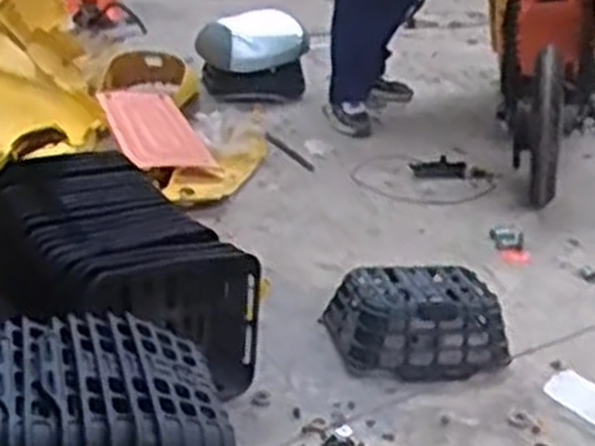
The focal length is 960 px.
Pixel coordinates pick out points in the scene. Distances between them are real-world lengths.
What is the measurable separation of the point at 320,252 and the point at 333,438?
617mm

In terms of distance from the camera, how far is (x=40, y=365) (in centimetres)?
123.2

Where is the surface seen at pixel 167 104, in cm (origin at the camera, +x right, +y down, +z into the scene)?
(-37.4, -33.2, 275.6)

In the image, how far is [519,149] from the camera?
2.559 metres

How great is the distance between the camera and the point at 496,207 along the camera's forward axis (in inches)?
98.94

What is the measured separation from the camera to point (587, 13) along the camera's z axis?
8.746 ft

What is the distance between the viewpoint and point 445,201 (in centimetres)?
250.0

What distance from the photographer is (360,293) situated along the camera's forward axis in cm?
186.8

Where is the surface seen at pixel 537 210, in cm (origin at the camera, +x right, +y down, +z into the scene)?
(60.1, -2.6, 256.0)

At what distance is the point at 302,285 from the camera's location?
6.445 feet

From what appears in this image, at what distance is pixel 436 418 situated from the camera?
1.686 metres

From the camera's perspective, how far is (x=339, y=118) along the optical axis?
295.0 centimetres

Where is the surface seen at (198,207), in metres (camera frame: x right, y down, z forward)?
(-0.249, -0.036, 2.393)

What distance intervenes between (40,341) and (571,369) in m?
1.038
